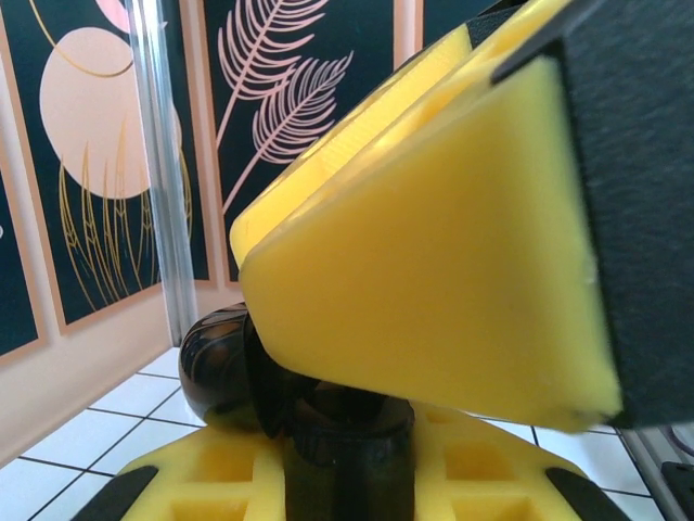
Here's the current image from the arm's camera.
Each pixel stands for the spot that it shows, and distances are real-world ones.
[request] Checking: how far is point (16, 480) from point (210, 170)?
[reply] 51.0 cm
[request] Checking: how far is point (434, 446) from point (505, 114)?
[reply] 5.7 cm
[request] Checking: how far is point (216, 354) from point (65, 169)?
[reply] 64.9 cm
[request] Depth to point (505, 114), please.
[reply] 3.6 cm
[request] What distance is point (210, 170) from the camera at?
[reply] 75.8 cm
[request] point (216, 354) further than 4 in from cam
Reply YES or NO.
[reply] NO
